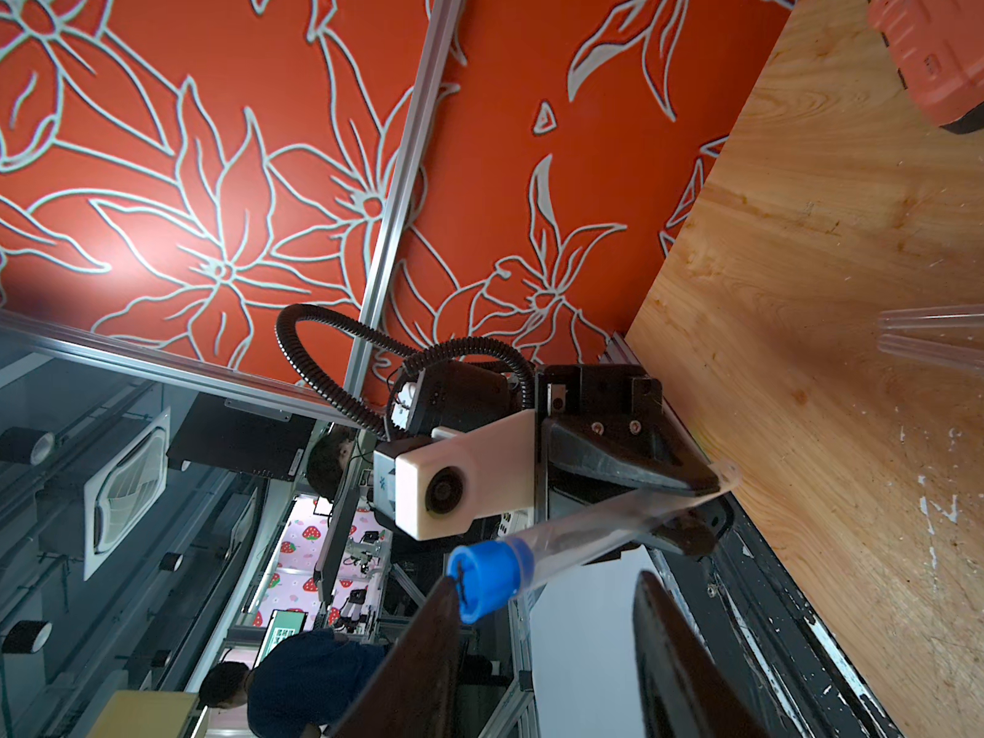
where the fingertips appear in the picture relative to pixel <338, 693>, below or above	Above.
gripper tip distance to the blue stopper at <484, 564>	1.9 cm.
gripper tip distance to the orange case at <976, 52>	42.1 cm.
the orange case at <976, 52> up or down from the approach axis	Up.
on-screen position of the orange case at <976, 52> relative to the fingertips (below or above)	Above.
